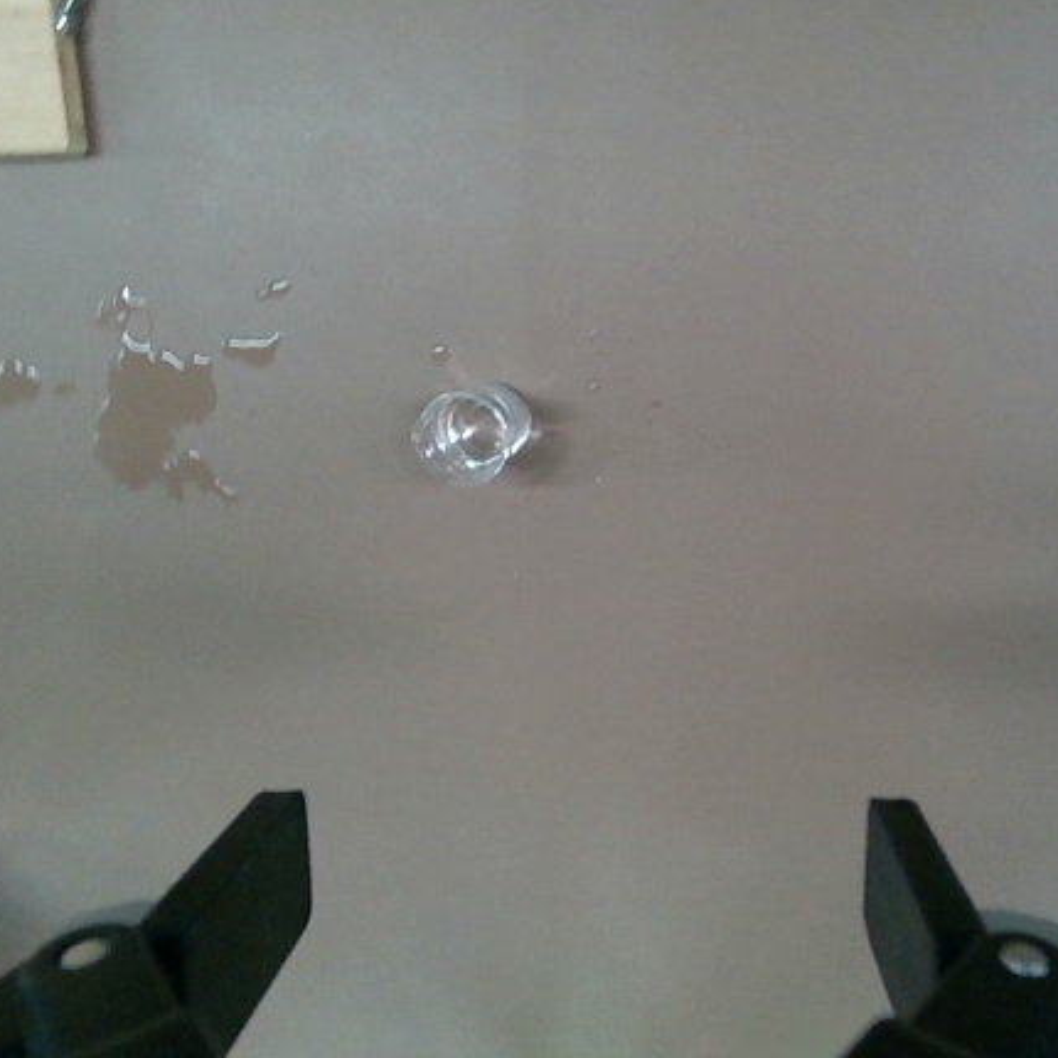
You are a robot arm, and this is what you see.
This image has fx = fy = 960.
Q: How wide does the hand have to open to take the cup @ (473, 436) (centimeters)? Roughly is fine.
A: Somewhere near 7 centimeters.
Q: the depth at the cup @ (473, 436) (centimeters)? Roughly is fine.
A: About 54 centimeters from the camera.
